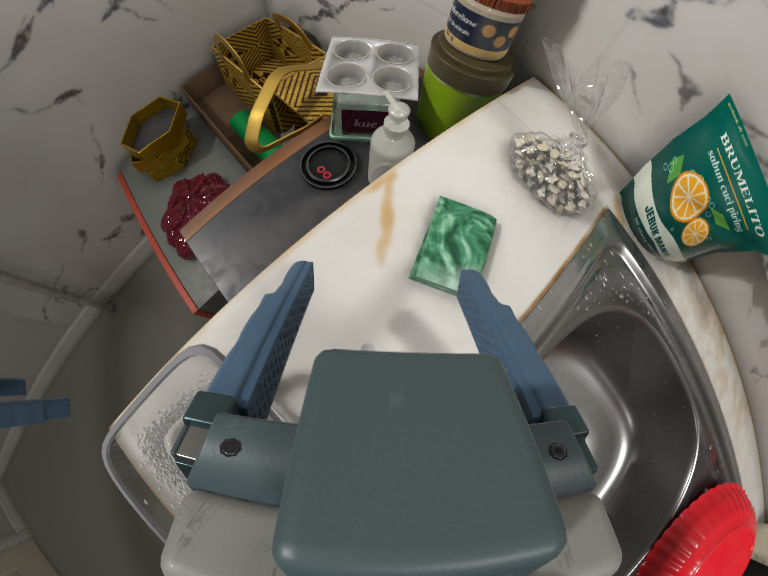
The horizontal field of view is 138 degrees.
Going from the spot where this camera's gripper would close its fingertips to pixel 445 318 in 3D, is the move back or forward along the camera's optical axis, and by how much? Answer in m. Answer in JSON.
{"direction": "forward", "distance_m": 0.067}

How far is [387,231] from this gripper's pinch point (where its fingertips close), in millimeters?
86

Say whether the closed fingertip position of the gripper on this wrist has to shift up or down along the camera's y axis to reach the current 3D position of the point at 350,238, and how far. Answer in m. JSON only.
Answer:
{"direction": "up", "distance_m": 0.033}

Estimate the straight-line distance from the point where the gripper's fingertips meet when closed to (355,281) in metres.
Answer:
0.070

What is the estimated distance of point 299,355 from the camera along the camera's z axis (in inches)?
8.70

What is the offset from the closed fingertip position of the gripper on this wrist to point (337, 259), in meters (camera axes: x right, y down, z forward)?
(-0.036, -0.017, 0.069)

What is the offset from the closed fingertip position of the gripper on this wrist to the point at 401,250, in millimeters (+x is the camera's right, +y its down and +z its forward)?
(12, -24, 74)

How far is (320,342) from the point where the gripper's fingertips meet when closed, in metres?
0.085

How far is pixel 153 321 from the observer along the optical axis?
956 millimetres

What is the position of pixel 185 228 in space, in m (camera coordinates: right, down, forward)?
(-0.255, -0.077, 0.352)

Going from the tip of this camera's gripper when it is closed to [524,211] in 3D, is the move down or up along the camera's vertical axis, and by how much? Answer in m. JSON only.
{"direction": "up", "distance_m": 0.064}

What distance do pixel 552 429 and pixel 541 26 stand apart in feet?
1.303

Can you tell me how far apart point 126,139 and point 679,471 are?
1180mm

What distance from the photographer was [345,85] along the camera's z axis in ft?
1.085

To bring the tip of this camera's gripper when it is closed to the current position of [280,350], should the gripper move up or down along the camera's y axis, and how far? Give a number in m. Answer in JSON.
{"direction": "down", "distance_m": 0.026}

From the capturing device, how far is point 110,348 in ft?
2.996

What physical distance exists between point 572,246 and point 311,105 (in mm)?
467

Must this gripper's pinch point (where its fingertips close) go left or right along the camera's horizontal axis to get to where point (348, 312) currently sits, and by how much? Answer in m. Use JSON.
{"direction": "left", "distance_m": 0.027}

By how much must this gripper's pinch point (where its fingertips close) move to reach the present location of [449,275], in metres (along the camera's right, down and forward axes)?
(0.047, -0.005, 0.062)

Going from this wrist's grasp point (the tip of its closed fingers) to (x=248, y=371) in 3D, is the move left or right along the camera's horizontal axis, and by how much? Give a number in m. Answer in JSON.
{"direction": "left", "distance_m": 0.041}
